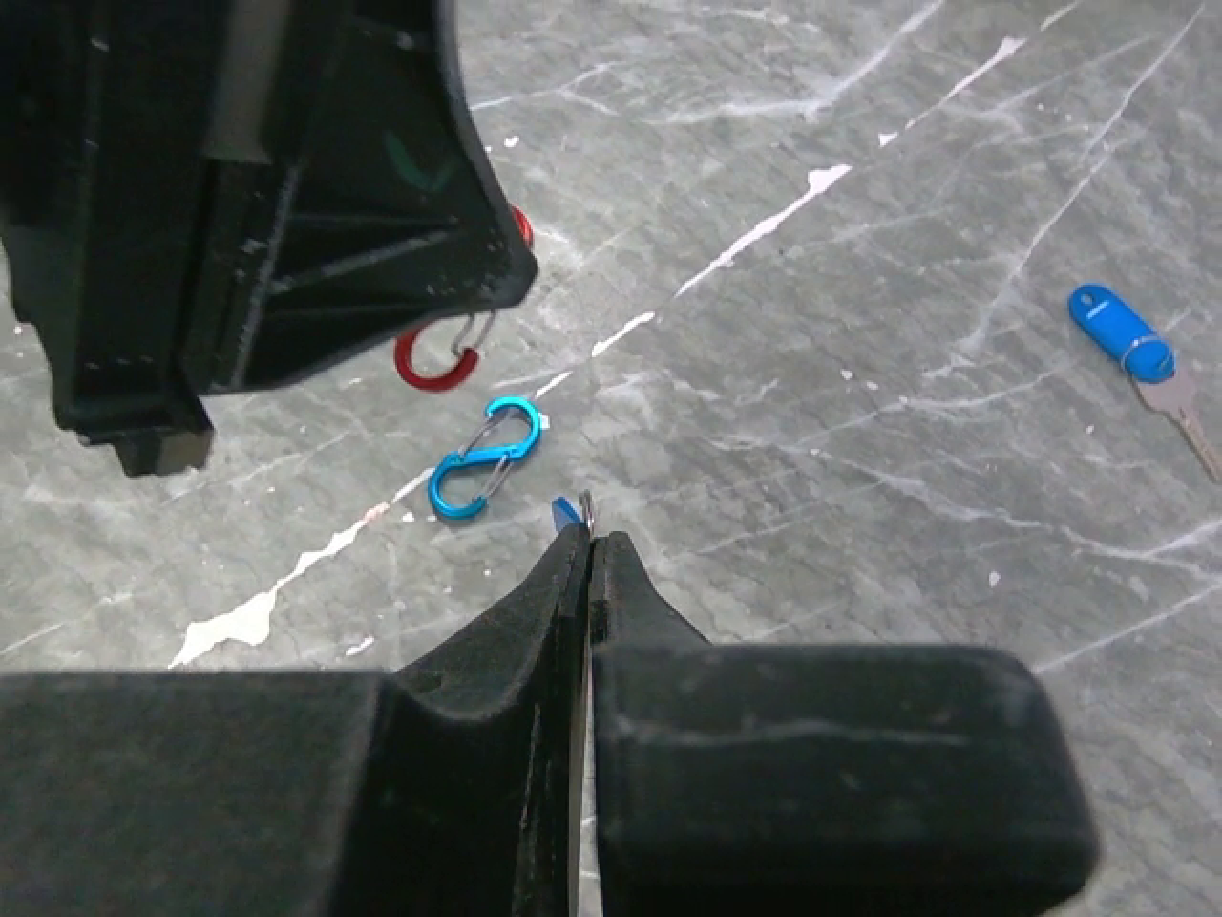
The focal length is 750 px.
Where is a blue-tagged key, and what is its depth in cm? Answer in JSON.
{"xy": [1104, 316], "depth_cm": 30.2}
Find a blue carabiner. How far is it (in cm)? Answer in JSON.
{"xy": [510, 453], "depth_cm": 27.8}
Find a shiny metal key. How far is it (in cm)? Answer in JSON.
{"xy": [1169, 396], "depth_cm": 29.7}
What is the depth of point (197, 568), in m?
0.27
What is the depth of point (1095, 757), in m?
0.26
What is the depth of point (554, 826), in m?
0.07
